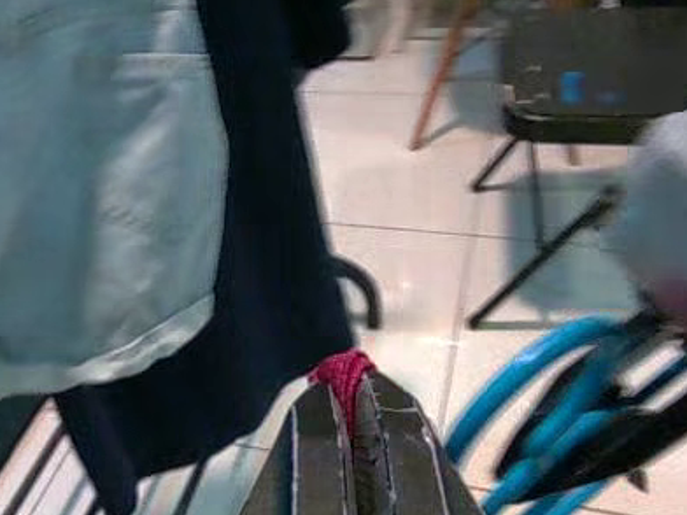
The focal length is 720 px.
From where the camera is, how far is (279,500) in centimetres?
7.7

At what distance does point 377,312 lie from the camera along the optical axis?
1206 mm

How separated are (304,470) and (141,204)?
0.417 m

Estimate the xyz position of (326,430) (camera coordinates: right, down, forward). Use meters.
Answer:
(-0.002, 0.021, 0.086)

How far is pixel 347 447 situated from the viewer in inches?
3.32

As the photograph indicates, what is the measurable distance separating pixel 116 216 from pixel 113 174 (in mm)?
27

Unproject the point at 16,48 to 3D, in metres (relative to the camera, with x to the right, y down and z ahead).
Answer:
(-0.183, -0.117, 0.394)

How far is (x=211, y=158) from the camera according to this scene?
0.509 metres

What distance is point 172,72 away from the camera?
0.466 m

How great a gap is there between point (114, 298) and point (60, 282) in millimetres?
36

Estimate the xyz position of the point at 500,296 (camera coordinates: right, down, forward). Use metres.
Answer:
(0.256, 0.066, 1.194)

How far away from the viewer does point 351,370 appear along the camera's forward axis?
10.2 cm

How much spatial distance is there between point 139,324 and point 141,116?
139 mm

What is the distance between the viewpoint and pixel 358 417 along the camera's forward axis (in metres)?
0.092

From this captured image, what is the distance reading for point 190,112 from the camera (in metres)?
0.481

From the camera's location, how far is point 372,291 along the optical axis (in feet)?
3.849

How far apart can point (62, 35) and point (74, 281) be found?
152mm
